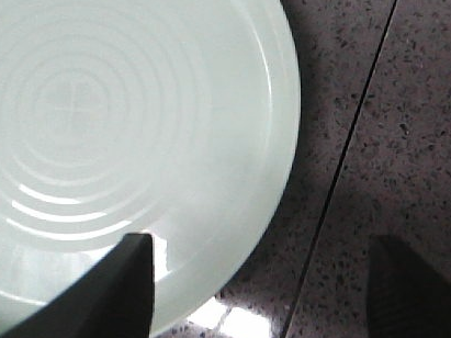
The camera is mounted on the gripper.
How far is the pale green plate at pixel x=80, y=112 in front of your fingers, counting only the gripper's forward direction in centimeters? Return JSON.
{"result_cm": 11.6}
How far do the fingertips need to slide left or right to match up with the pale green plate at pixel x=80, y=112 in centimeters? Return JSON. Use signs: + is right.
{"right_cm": -7.6}
